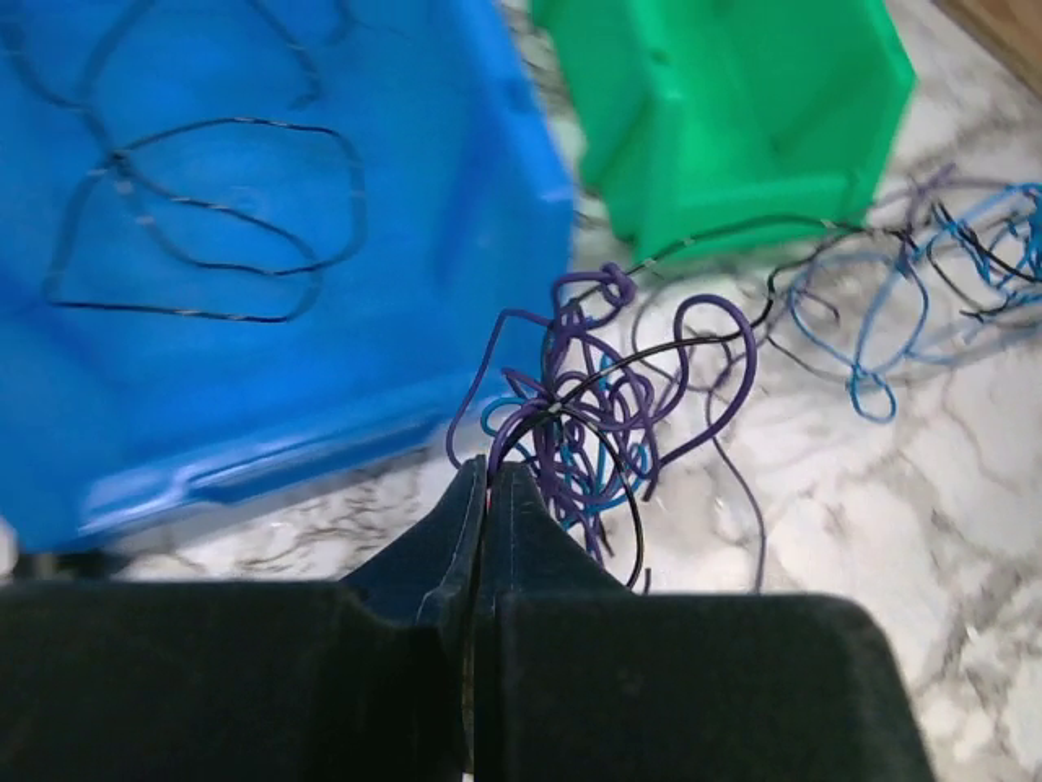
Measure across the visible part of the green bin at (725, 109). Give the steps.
Physical size ≈ 13.2 cm
Edges: (583, 128), (896, 128)
Size in pixels = 896 - 583 = 313 px
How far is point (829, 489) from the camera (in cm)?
29.1
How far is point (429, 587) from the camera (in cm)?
7.7
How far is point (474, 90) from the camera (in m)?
0.170
